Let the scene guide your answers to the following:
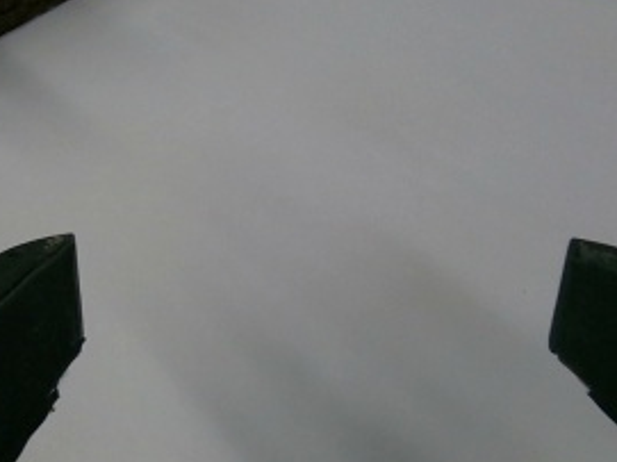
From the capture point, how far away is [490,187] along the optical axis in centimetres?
25.7

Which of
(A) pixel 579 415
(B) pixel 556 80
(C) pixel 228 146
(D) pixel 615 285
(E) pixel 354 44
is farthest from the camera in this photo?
(E) pixel 354 44

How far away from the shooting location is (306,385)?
0.202 metres

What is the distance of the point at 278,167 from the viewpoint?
0.267 m

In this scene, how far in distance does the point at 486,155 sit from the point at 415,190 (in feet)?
0.149

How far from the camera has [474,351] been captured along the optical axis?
0.210 metres

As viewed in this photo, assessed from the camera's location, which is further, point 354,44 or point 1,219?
point 354,44

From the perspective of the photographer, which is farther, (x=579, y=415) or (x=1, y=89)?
(x=1, y=89)

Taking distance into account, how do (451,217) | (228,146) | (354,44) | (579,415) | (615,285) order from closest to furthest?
1. (615,285)
2. (579,415)
3. (451,217)
4. (228,146)
5. (354,44)

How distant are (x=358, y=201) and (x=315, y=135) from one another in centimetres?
5.3

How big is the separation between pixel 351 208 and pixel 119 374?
13.3 cm

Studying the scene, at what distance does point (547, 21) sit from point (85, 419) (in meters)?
0.355

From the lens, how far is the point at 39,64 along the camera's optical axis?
1.075ft

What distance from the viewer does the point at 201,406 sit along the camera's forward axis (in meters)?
0.198

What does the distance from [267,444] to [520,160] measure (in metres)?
0.189

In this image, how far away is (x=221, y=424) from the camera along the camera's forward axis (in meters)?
0.194

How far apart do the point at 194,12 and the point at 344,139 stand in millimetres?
171

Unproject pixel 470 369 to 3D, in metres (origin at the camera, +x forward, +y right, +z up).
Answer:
(0.206, 0.064, -0.055)

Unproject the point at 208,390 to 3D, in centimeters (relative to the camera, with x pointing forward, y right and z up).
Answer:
(20.1, -4.1, -6.5)

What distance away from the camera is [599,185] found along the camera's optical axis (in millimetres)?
257

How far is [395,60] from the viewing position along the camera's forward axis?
12.46 inches

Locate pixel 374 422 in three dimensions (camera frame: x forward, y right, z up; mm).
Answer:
(195, 25, -73)

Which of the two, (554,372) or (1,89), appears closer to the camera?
(554,372)
